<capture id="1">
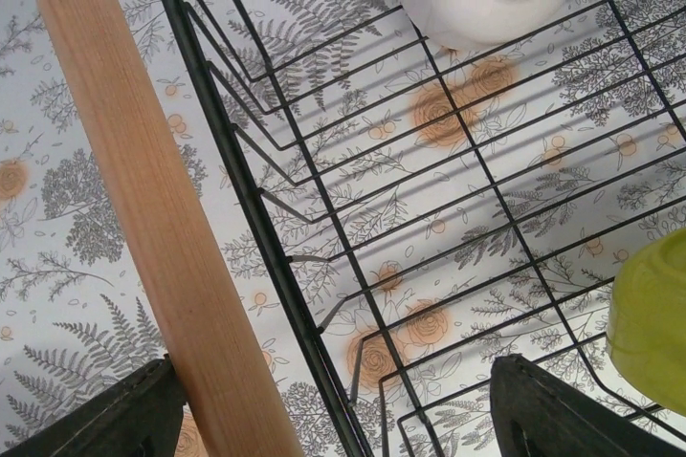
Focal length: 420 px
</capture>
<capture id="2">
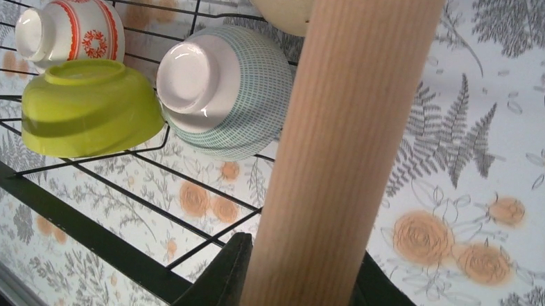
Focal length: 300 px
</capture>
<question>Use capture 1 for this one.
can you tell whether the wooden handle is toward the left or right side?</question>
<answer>left</answer>
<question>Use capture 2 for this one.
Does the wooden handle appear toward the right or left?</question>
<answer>right</answer>
